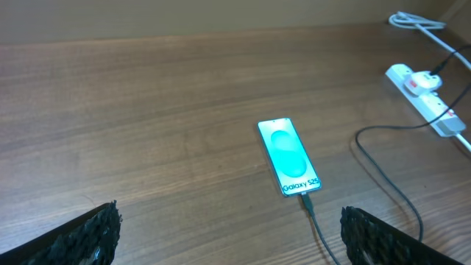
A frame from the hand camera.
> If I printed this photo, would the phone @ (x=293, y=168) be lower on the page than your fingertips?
no
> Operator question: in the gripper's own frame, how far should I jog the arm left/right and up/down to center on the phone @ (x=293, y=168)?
right 9.7 cm, then down 16.0 cm
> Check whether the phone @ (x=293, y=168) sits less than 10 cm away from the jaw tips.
no
